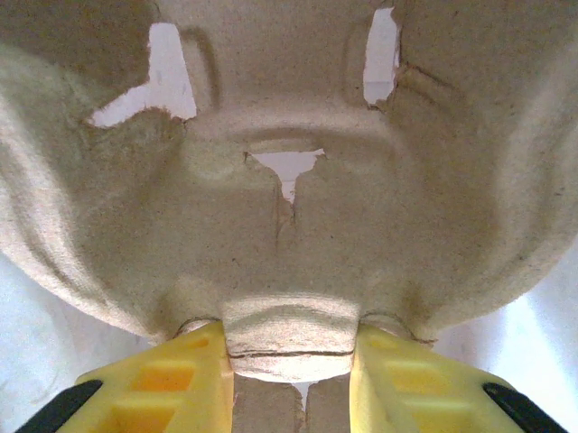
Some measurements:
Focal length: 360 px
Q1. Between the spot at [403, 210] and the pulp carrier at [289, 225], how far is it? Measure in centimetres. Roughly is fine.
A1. 3 cm

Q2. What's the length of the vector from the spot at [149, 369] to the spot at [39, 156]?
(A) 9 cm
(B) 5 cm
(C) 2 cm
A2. B

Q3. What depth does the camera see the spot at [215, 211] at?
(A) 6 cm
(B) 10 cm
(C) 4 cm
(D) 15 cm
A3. B

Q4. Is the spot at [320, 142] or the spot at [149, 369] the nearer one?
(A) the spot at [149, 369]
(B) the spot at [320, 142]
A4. A

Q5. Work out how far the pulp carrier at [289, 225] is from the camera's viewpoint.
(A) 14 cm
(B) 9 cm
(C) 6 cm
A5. B

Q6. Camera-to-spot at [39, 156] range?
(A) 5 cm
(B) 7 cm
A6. B

